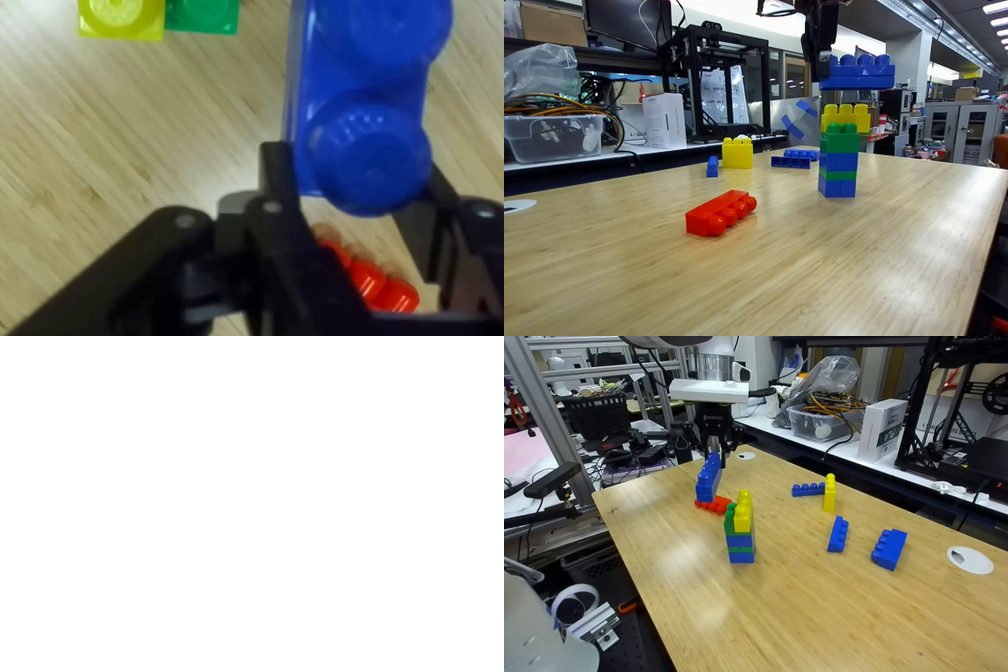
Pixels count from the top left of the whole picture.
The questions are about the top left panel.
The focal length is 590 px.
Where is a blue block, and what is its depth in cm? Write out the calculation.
Position in the image: (384, 13)
Edge pixels: (296, 9), (452, 20)
Size in pixels = √((452 − 296)² + (20 − 9)²) = 156 px
Real size ≈ 3.6 cm
Depth = focal length × real size / size in pixels = 590 × 3.6 / 156 = 13.6 cm
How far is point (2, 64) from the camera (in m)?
0.380
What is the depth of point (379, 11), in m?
0.129
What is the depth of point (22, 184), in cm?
40.4
